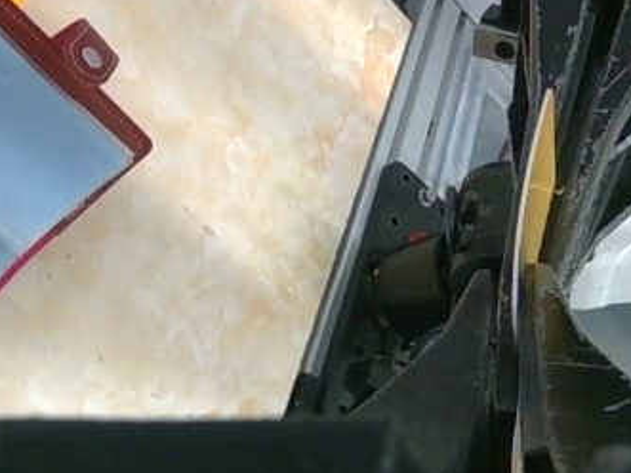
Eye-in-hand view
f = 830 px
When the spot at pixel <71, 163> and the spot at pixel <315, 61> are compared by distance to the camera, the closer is the spot at pixel <71, 163>.
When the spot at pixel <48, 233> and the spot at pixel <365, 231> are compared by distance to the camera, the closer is the spot at pixel <48, 233>.
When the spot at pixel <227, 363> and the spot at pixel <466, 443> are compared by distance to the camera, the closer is the spot at pixel <466, 443>.
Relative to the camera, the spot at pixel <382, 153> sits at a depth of 23 inches.
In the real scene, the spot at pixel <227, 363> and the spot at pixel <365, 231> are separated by 5 inches, point to point.
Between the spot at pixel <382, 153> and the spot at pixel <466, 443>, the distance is 21 inches.
